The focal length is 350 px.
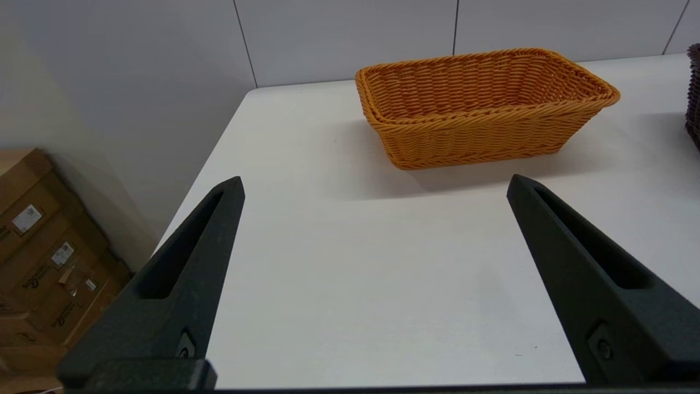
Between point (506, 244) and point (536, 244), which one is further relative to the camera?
point (506, 244)

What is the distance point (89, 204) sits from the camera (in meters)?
0.940

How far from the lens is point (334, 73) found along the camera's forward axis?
69.3 centimetres

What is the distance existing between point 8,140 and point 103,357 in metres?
1.069

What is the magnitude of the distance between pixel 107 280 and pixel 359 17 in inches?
41.07

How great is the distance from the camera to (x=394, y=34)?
25.31 inches

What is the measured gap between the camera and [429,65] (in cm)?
52.6

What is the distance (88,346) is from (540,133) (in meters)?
0.462

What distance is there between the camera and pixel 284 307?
1.073ft

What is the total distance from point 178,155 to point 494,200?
714 millimetres

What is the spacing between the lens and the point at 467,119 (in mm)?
384

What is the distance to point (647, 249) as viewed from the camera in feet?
1.118

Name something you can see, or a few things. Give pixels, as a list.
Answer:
- orange-tan basket (481, 104)

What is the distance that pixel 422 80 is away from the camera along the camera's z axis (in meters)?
0.534

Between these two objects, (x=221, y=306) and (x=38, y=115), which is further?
(x=38, y=115)

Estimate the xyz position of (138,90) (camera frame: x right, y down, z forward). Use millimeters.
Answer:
(-443, -227, 715)

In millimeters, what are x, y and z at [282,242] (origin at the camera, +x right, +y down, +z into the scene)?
(-80, 44, 389)

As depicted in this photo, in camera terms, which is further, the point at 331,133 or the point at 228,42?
the point at 228,42
